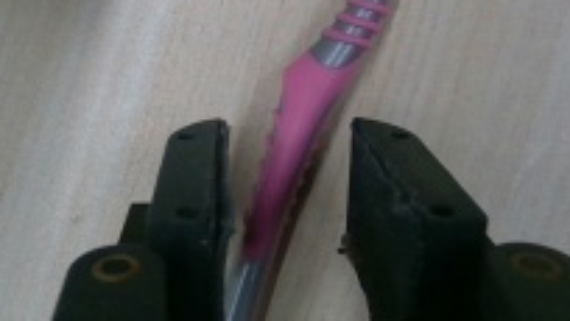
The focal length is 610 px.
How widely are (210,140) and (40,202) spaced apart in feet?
0.164

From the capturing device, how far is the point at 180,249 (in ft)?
0.233

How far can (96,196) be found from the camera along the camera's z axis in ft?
0.392

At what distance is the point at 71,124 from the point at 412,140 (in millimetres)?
68

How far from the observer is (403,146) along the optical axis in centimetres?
8.9

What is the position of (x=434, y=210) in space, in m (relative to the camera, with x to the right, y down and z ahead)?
(0.017, 0.006, 0.074)

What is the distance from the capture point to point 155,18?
0.117 metres

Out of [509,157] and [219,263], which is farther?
[509,157]

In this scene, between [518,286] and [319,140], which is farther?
[319,140]

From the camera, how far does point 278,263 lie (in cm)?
12.0

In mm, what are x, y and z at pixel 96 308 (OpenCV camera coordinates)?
(-19, 15, 61)

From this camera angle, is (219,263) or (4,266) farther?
(4,266)

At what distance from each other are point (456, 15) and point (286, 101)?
0.037 meters

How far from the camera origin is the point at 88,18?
0.117m

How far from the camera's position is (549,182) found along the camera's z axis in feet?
0.389

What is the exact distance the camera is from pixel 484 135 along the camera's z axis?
0.388ft

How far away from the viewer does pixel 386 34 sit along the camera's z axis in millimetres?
117

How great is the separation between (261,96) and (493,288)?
6.2 centimetres

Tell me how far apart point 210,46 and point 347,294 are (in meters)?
0.055

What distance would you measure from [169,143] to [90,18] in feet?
0.142

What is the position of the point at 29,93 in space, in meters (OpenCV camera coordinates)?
(-0.052, -0.013, 0.118)
